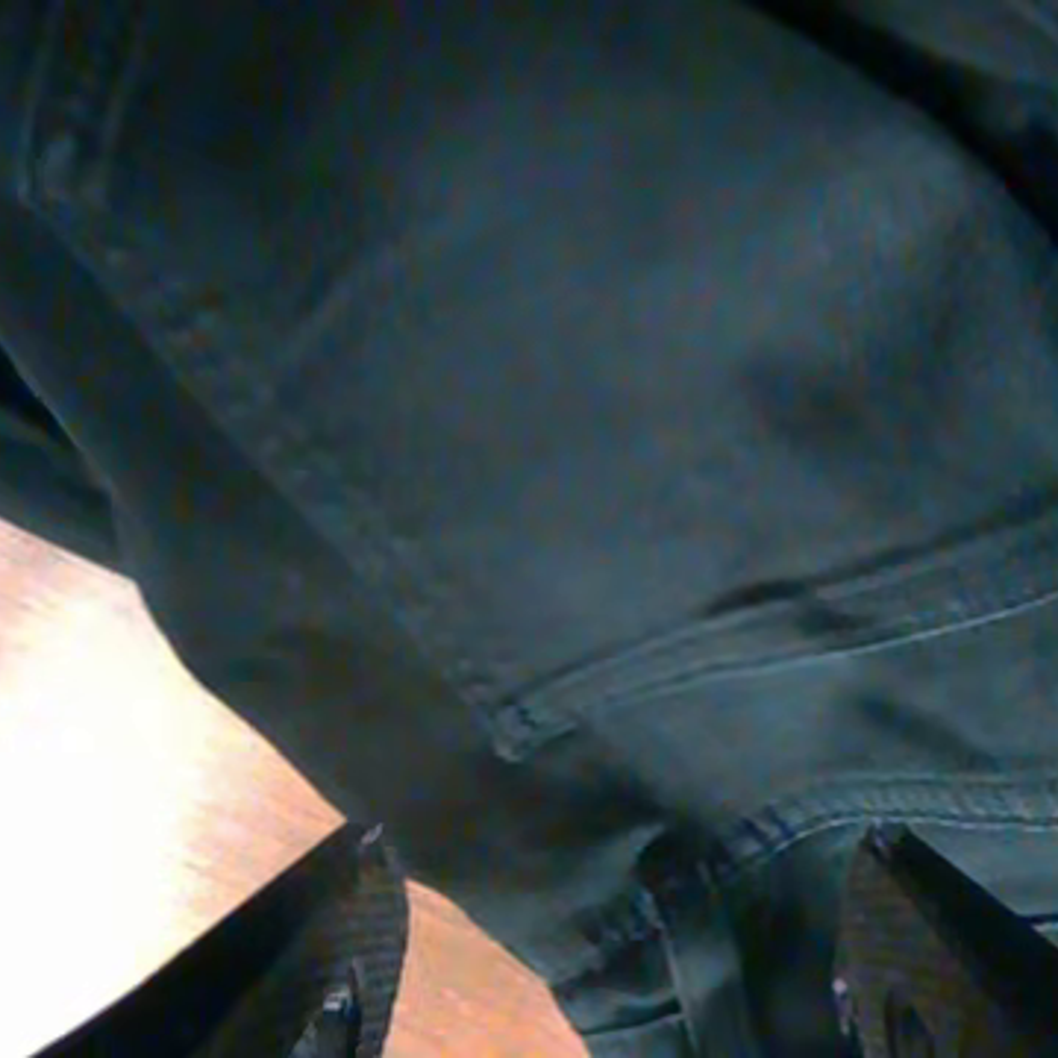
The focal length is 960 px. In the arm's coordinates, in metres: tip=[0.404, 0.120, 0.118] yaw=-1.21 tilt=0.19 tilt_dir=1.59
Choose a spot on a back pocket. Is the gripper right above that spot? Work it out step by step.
Back pocket: pixel (774, 442)
Spot straight below the gripper: (726, 483)
Gap right in the image ~ 0.010 m
Gap up in the image ~ 0.010 m
Image right, in the arm's axes = (cos(yaw), sin(yaw)) = (cos(-1.21), sin(-1.21)) = (0.353, -0.936)
Image up, in the arm's axes = (-sin(yaw), cos(yaw)) = (0.936, 0.353)
Move = gap right * image right + gap up * image up = 0.010 * (0.353, -0.936) + 0.010 * (0.936, 0.353) = (0.013, -0.006) m
Goal = tip + move = (0.404, 0.120) + (0.013, -0.006) = (0.417, 0.114) m
Length of the move = sqrt(0.013**2 + (-0.006)**2) = 0.014 m
Lined up (within 0.02 m)? 0.014 < 0.02, so yes
